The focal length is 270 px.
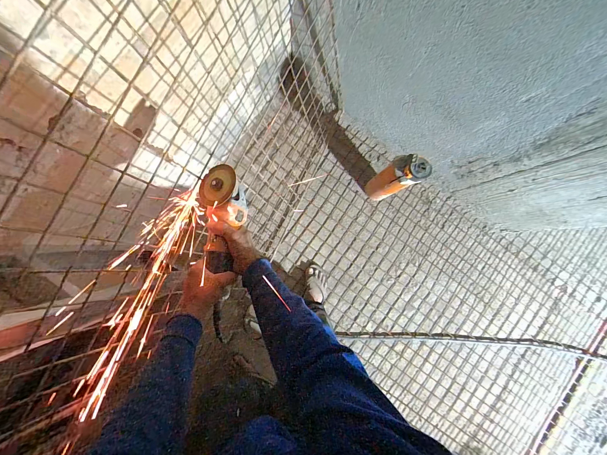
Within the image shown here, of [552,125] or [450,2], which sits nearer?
[450,2]

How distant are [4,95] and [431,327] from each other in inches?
60.78

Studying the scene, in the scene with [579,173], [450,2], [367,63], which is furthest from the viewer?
[367,63]

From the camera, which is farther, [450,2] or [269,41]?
[269,41]

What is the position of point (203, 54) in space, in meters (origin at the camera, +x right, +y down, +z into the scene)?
(-0.271, -0.470, 0.727)

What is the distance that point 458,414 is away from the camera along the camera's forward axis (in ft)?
4.121

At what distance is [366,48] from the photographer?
2.950 ft

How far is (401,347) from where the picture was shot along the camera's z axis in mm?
1264

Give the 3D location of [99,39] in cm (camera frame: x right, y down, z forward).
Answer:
(-36.2, -33.4, 47.4)

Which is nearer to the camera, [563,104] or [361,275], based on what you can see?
[563,104]

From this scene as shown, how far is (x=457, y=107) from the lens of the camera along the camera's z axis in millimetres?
859

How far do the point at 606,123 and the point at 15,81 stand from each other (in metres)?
1.177

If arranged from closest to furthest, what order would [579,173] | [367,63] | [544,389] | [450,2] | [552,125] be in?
[450,2] < [552,125] < [579,173] < [367,63] < [544,389]

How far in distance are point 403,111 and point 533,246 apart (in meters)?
0.950

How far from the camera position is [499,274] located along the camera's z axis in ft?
4.290

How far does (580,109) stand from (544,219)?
1.785 ft

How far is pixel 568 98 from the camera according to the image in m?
0.635

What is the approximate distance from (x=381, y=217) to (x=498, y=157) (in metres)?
0.509

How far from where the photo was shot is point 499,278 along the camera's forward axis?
130.9 centimetres

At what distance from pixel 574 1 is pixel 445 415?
1.512 m

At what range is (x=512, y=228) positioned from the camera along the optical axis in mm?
1218

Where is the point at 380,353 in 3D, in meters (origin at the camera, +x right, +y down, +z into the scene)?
(0.363, 0.596, 1.265)

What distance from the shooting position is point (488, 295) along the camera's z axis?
4.294 feet
